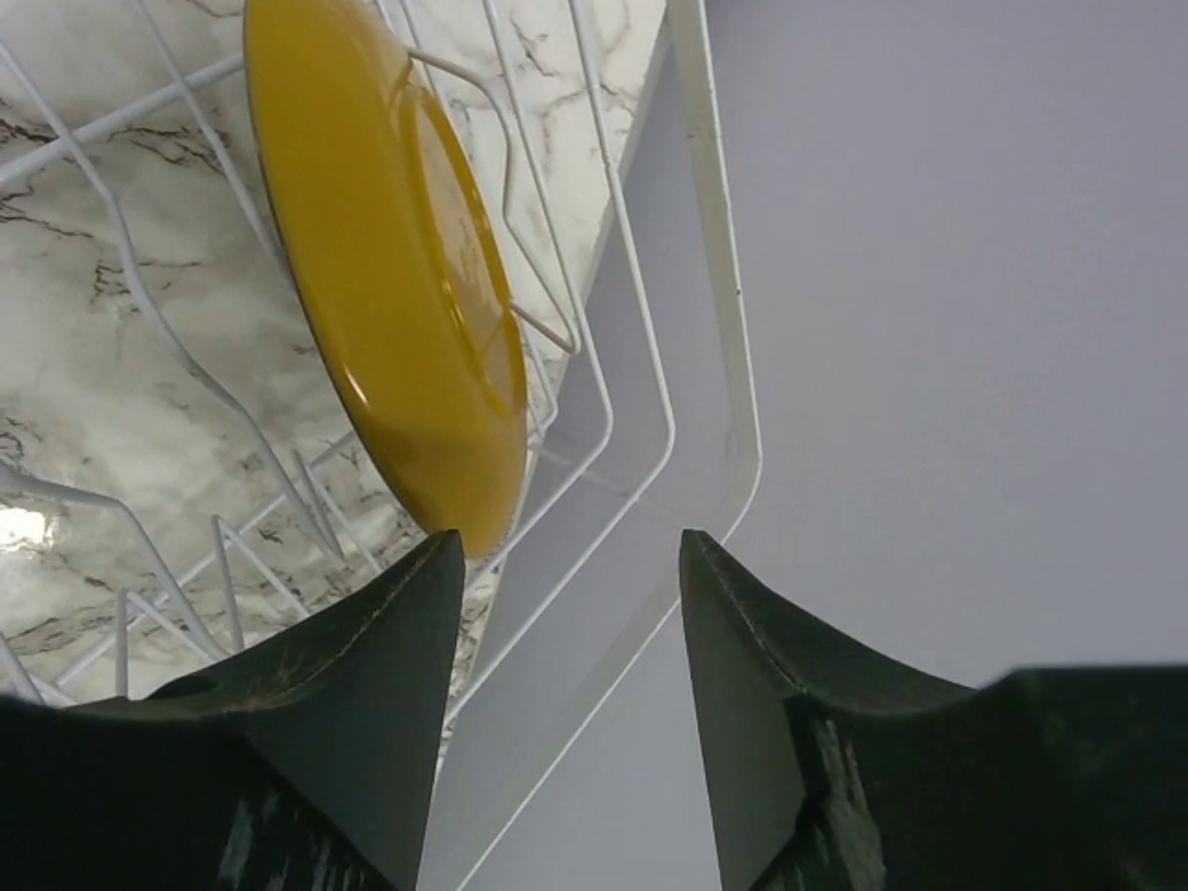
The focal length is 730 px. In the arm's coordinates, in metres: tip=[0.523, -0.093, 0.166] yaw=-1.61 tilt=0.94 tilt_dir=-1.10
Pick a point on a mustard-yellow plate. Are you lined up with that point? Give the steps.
Mustard-yellow plate: at (374, 193)
Spot straight below the gripper: (471, 498)
Error right in the image ≈ -0.009 m
Error up in the image ≈ 0.067 m
Image right, in the arm's axes = (cos(yaw), sin(yaw)) = (cos(-1.61), sin(-1.61)) = (-0.039, -0.999)
Image up, in the arm's axes = (-sin(yaw), cos(yaw)) = (0.999, -0.039)
Move = error right × image right + error up × image up = -0.009 × (-0.039, -0.999) + 0.067 × (0.999, -0.039) = (0.067, 0.006) m
Target = tip + move = (0.523, -0.093) + (0.067, 0.006) = (0.590, -0.087) m
Distance to move = √(0.067² + 0.006²) = 0.067 m
Lined up (within 0.02 m)? 0.067 ≥ 0.02, so no
